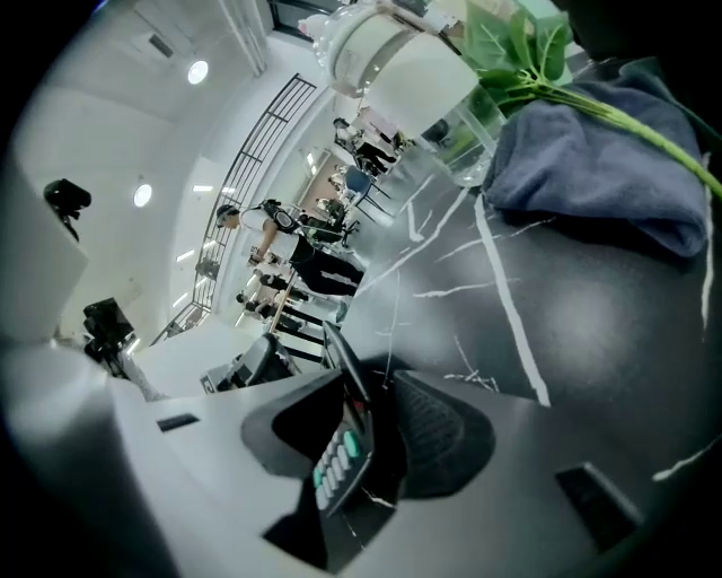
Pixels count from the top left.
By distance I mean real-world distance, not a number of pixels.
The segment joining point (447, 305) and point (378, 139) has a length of 4.72 m.
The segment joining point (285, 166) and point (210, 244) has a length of 3.01 m.
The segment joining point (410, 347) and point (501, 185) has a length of 0.13 m.
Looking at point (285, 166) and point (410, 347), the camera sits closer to point (410, 347).
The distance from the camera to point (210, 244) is 3.75 m.
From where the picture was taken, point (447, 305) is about 0.11 m away.
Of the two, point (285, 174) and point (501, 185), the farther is point (285, 174).
